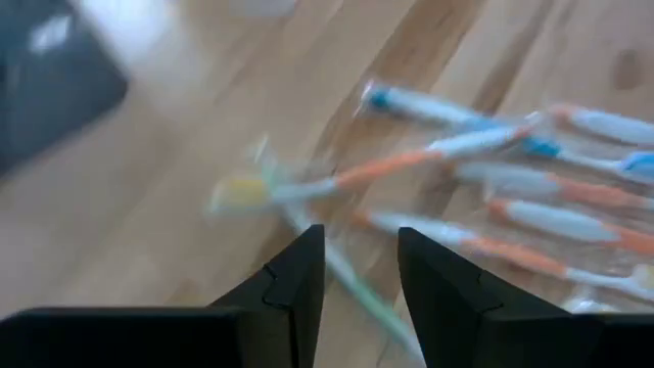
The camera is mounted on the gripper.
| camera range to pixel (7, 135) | 190 millimeters |
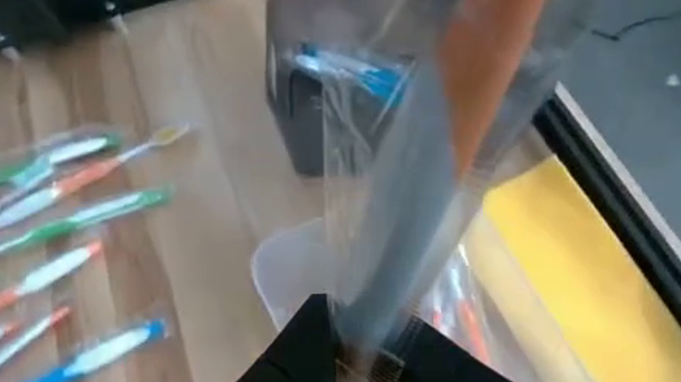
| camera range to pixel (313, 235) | 314 millimeters |
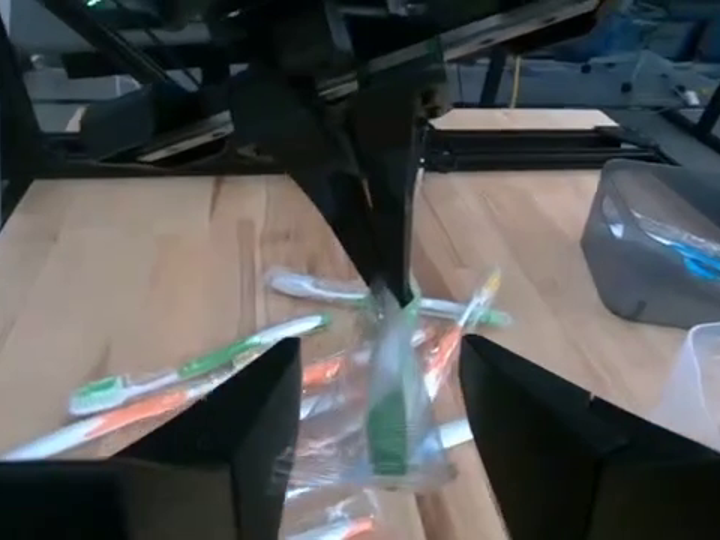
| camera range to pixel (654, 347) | 388 millimeters |
